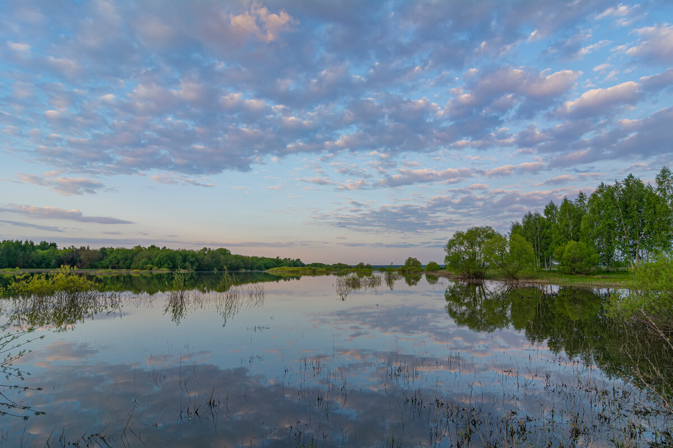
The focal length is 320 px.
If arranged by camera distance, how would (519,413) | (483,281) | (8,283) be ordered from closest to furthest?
(519,413) → (8,283) → (483,281)

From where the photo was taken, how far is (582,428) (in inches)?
309

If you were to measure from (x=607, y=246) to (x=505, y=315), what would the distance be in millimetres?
51329

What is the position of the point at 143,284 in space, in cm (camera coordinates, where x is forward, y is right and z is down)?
(5425, -3223, 1009)

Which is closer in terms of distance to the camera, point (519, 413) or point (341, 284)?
point (519, 413)

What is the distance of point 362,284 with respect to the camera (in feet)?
171

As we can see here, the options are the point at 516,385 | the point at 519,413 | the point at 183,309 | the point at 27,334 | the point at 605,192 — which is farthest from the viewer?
the point at 605,192

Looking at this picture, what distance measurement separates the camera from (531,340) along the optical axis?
17.5m

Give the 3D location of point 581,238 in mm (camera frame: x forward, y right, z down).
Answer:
(68562, 51761, 3024)

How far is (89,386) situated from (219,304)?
19.2 meters

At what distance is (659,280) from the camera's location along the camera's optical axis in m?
15.8

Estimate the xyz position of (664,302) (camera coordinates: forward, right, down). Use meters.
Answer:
(15.88, 16.08, 3.83)

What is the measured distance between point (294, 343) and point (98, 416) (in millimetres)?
8936

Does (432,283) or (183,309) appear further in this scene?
(432,283)

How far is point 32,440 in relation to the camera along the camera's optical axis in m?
7.21

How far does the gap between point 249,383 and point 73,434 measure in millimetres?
4541

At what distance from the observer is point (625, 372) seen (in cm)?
1207

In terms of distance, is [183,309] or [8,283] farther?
[8,283]

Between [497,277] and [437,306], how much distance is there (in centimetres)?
4890

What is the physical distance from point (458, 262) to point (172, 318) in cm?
6296

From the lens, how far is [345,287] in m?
47.4

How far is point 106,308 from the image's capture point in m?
26.4

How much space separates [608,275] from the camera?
195 feet
